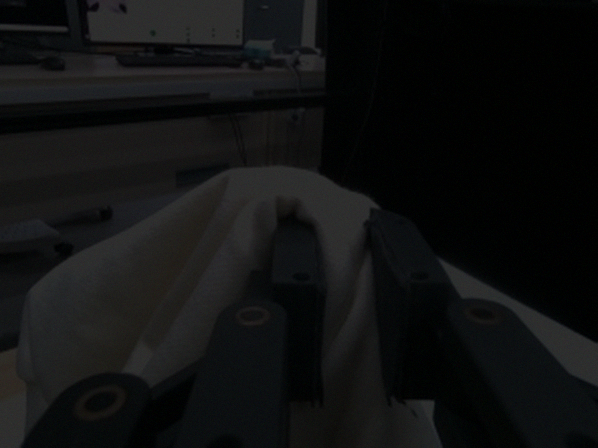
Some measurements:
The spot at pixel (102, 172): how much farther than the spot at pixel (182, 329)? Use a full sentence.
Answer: Depth-wise, the spot at pixel (102, 172) exceeds the spot at pixel (182, 329) by 1.310 m.
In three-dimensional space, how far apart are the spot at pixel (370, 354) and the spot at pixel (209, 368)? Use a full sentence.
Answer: The estimated distance from the spot at pixel (209, 368) to the spot at pixel (370, 354) is 0.044 m.
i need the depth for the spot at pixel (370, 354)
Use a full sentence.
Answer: Along the camera's viewing axis, the spot at pixel (370, 354) is 0.092 m out.
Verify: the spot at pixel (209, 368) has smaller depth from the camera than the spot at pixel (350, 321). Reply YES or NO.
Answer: YES
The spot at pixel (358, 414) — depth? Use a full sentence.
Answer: The spot at pixel (358, 414) has a depth from the camera of 0.091 m.
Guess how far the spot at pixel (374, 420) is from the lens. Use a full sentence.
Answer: The z-distance from the camera to the spot at pixel (374, 420) is 0.090 m.
